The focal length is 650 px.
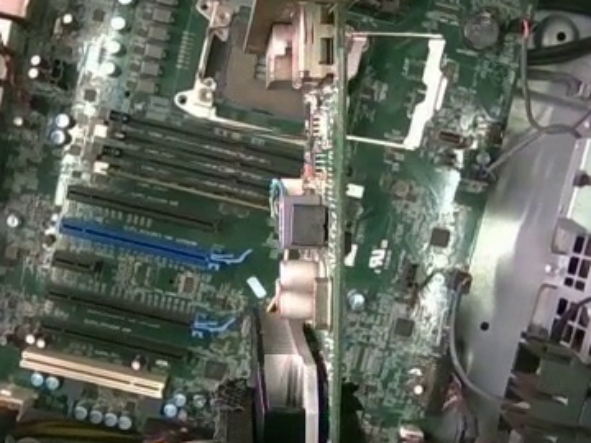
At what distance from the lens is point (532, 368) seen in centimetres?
34.7

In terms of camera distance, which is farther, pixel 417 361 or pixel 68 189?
pixel 417 361

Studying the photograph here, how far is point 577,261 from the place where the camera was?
15.85 inches

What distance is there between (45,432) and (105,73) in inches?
8.34

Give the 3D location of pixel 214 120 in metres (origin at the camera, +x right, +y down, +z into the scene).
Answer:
(-0.048, -0.059, 0.378)

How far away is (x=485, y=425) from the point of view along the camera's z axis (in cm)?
40.4

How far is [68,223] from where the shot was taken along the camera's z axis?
0.37 meters

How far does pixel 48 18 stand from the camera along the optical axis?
366mm

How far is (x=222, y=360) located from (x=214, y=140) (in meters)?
0.13

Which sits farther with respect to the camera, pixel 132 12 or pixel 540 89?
pixel 540 89

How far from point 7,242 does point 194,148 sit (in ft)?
0.41

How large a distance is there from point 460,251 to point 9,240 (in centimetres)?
27.2

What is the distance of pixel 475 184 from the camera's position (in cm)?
39.5

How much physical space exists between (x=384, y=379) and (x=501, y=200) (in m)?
0.13

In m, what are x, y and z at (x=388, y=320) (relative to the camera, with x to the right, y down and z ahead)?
(0.056, 0.060, 0.398)

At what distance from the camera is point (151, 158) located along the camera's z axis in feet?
1.23

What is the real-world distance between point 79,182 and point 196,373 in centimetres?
13.4

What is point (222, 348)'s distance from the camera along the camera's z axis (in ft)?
1.28

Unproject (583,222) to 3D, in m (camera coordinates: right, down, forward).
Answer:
(0.138, 0.000, 0.319)

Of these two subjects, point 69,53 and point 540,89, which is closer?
point 69,53

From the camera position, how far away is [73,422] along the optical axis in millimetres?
377
